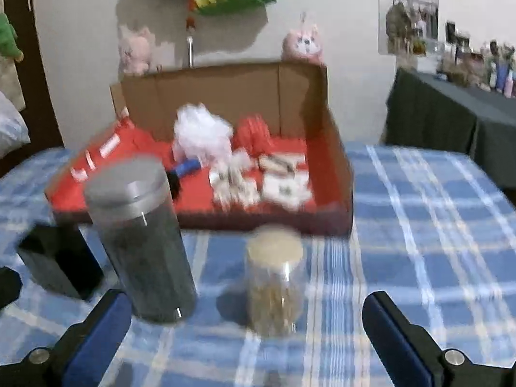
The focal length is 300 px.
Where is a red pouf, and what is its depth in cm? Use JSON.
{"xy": [255, 131], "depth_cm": 42.7}
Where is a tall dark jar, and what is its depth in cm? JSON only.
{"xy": [145, 241], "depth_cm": 18.0}
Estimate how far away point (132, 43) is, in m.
1.121
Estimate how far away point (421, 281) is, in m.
0.235
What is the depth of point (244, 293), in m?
0.249
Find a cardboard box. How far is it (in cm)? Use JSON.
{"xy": [228, 89], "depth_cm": 46.8}
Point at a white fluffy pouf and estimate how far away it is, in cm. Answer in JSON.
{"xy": [202, 130], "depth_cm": 42.9}
